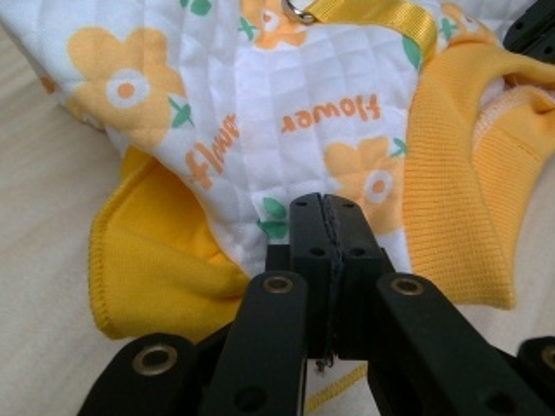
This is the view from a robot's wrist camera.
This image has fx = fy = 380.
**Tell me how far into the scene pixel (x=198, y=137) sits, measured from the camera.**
9.1cm.

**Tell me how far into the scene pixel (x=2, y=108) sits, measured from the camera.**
13.2cm.

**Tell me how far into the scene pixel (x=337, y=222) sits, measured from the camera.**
8.7cm.

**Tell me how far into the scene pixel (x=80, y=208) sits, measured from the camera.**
12.0cm.

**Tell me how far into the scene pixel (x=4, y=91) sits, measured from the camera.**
13.6cm.

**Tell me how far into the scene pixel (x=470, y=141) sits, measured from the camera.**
10.6cm.

